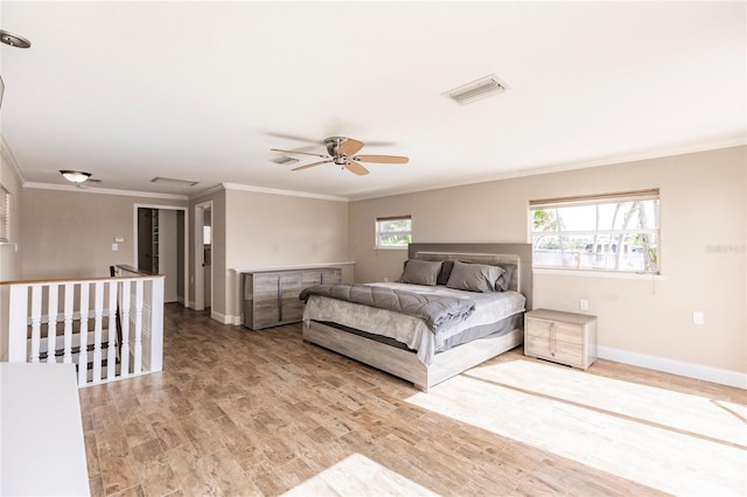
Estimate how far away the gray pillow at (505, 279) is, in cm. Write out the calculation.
Endpoints: (506, 263), (506, 291)
True span ≈ 35.5 cm
Span in pixels = 291 − 263 = 28 px
Focal length ≈ 350 px
Depth = focal length × true span ÷ span in pixels = 350 × 35.5 ÷ 28 = 443.8 cm
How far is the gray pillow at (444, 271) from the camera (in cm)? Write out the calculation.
Endpoints: (448, 260), (441, 285)
True span ≈ 36.8 cm
Span in pixels = √((448 − 441)² + (285 − 260)²) = 26 px
Depth = focal length × true span ÷ span in pixels = 350 × 36.8 ÷ 26 = 495.4 cm
